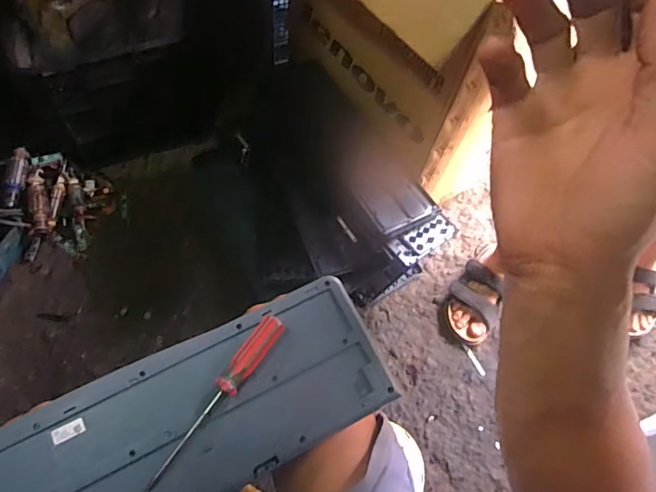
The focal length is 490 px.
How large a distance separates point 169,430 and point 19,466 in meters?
0.131

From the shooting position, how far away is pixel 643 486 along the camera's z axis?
12.68 inches

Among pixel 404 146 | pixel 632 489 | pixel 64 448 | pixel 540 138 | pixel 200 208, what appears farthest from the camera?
pixel 200 208

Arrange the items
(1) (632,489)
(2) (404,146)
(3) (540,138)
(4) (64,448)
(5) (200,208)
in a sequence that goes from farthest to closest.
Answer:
(5) (200,208) > (2) (404,146) > (4) (64,448) > (1) (632,489) > (3) (540,138)

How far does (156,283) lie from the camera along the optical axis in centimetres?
99.9

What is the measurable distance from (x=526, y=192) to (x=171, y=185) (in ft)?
3.153

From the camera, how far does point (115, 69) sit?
944mm

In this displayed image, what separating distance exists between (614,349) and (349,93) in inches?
30.89

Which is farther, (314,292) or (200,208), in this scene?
(200,208)

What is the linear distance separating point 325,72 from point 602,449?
879 mm

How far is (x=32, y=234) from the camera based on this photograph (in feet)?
3.116

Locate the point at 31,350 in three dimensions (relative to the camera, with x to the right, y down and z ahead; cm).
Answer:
(-54.4, 19.1, 87.4)

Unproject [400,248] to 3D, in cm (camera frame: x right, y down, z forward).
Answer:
(12.3, 0.4, 86.1)

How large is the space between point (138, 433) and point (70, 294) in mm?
606

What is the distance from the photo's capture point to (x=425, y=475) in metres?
0.834

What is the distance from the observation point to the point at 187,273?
100.5cm

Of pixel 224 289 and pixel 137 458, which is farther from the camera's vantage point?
pixel 224 289

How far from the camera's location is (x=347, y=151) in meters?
0.952

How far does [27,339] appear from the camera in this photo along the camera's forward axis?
882 millimetres

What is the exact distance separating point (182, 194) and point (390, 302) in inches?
20.18

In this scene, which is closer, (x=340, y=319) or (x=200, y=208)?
(x=340, y=319)

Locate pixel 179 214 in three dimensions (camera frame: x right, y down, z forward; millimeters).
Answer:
(-330, -70, 1073)

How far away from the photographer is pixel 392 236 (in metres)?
0.861
